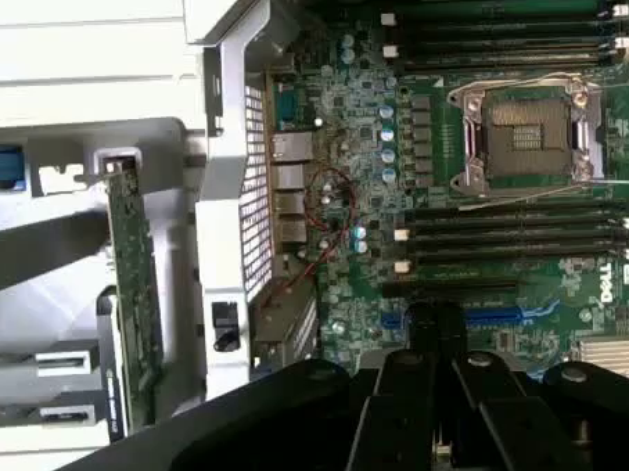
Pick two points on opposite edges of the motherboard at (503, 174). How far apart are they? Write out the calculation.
Physical size ≈ 23.3 cm
Edge pixels: (500, 1), (508, 353)
Size in pixels = √((508 − 500)² + (353 − 1)²) = 352 px
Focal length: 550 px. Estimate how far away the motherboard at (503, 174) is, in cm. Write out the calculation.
Distance = focal length × physical size / size in pixels = 550 × 23.3 / 352 = 36.4 cm
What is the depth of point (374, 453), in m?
0.075
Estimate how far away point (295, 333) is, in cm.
27.3
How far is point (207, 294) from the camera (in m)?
0.209
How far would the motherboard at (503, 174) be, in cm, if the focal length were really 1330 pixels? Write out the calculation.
Distance = focal length × physical size / size in pixels = 1330 × 23.3 / 352 = 88.0 cm
